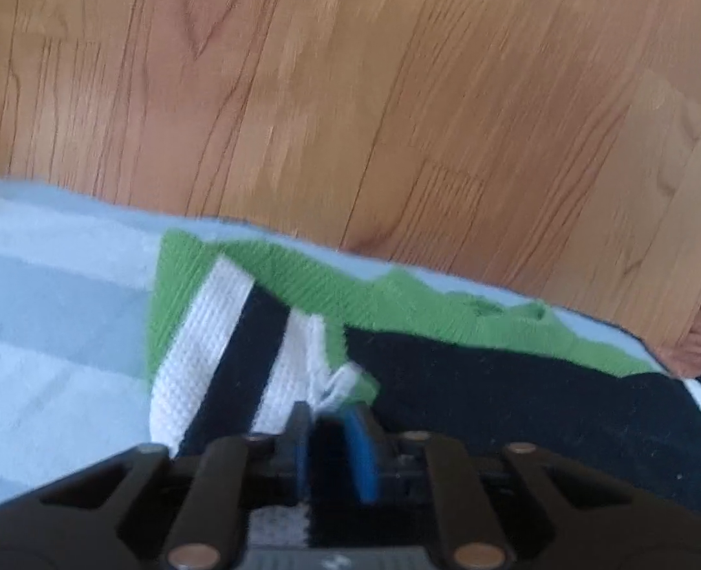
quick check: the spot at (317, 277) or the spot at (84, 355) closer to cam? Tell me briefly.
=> Going with the spot at (84, 355).
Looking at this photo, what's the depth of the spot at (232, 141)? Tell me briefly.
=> About 296 mm from the camera.
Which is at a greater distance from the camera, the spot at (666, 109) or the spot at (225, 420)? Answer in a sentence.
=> I think the spot at (666, 109).
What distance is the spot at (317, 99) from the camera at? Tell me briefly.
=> Roughly 290 mm.
